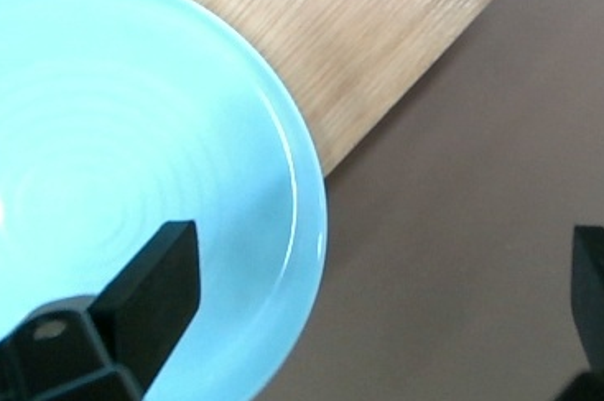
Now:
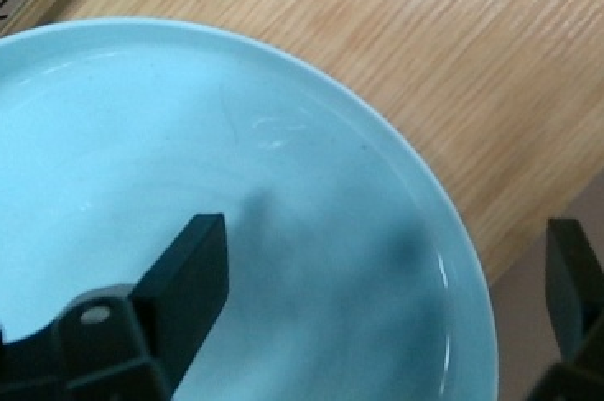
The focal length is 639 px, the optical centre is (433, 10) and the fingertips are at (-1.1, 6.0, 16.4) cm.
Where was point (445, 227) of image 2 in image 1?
[291, 121]
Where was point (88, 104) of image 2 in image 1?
[20, 28]
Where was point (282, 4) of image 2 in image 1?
out of view
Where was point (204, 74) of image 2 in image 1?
[109, 5]
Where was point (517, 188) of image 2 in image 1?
[351, 96]
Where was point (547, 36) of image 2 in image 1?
out of view
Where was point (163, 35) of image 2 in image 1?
out of view
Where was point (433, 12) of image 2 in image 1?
out of view
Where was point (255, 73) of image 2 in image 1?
[146, 4]
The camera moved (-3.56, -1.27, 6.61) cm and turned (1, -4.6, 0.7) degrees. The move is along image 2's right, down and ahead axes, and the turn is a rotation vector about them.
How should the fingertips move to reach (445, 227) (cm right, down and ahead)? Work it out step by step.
Match in image 1: (291, 121)
Lens distortion: small
With the camera's turn undone = (291, 121) rotated by (-1, 4.6, -0.7) degrees = (345, 132)
Disparity in x = 345 - 445 = -100 px
Pixels from centre = 345 - 433 = -88 px
Depth = (focal length × move right - pixels from centre × move ahead) / disparity = (639 × (-3.56) - (-88) × 6.61) / (-100) = (-2274.84 - (-581.68)) / (-100) = -1693.16 / (-100) = 16.9 cm
Right of the camera = (x - centre x) × depth / focal length = (445 - 433) × 16.9 / 639 = 0.3 cm
Down from the camera = (y - centre y) × depth / focal length = (227 - 10) × 16.9 / 639 = 5.7 cm
Offset = (right, down, depth) - fingertips = (0.3, 5.7, 16.9) - (-1.1, 6.0, 16.4) = (1.4, -0.3, 0.5) cm
Is that point where the fingertips would close? maybe
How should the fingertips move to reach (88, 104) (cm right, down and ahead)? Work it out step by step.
Match in image 1: (20, 28)
Lens distortion: small
With the camera's turn undone = (20, 28) rotated by (-1, 4.6, -0.7) degrees = (89, 43)
Disparity in y = 43 - 104 = -61 px
Pixels from centre = 43 - 10 = 33 px
Depth = (focal length × move down - pixels from centre × move ahead) / disparity = (639 × (-1.27) - 33 × 6.61) / (-61) = (-811.53 - 218.13) / (-61) = -1029.66 / (-61) = 16.9 cm
Right of the camera = (x - centre x) × depth / focal length = (88 - 433) × 16.9 / 639 = -9.1 cm
Down from the camera = (y - centre y) × depth / focal length = (104 - 10) × 16.9 / 639 = 2.5 cm
Offset = (right, down, depth) - fingertips = (-9.1, 2.5, 16.9) - (-1.1, 6.0, 16.4) = (-8.0, -3.5, 0.5) cm
Is that point where the fingertips would close? no
